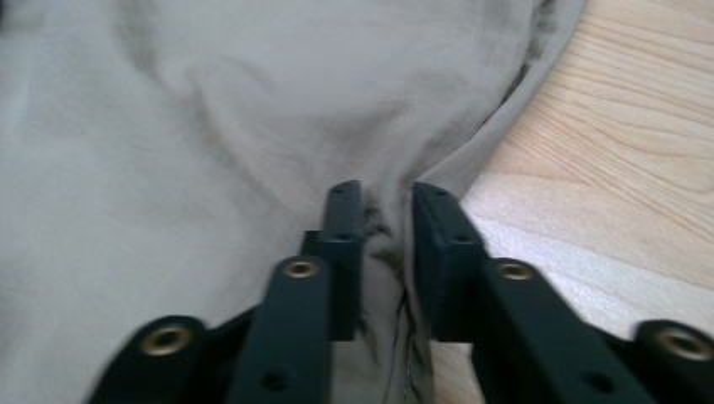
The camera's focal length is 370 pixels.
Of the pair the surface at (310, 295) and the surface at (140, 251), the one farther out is the surface at (140, 251).
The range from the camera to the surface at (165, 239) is 4 inches.
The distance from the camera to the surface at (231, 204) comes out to 4 inches.
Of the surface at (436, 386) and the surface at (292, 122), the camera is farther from the surface at (292, 122).
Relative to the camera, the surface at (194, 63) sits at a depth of 5 inches.
